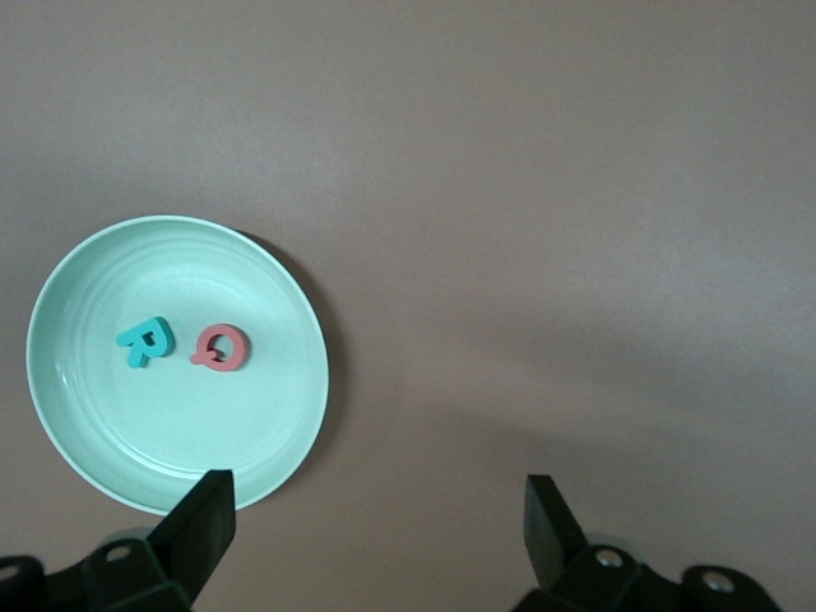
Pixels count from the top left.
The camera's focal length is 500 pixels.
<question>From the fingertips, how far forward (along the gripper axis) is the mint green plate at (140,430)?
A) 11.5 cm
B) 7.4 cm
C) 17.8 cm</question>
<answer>C)</answer>
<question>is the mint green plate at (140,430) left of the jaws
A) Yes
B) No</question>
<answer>A)</answer>
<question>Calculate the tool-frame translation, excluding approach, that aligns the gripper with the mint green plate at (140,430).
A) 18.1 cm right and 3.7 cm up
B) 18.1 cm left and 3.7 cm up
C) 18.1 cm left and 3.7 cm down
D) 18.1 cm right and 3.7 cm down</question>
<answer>C)</answer>
